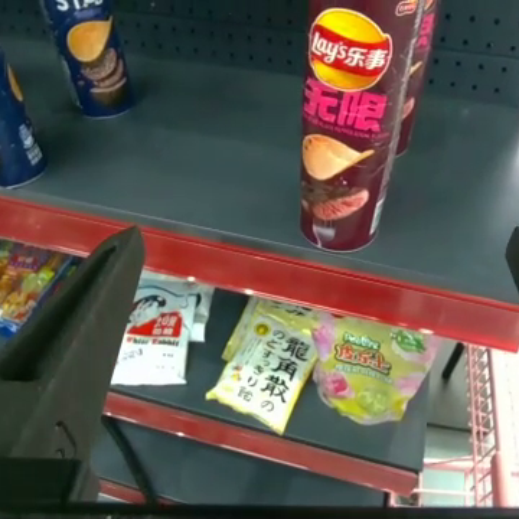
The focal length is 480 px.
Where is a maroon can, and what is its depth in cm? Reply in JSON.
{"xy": [364, 29], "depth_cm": 24.9}
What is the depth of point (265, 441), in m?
0.716
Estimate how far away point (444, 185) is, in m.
0.437
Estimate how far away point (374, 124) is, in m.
0.290
